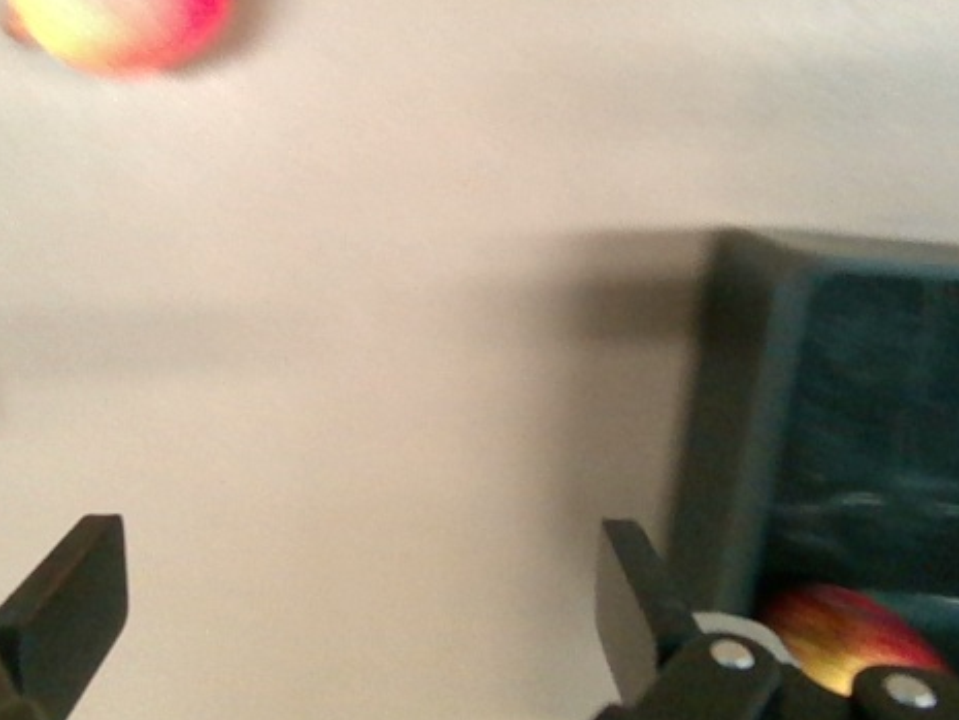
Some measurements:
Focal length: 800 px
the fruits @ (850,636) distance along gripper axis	15.0 cm
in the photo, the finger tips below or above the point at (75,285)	below
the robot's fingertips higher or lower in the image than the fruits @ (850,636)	higher
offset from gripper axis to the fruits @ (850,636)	18.9 cm to the right and 10.5 cm down
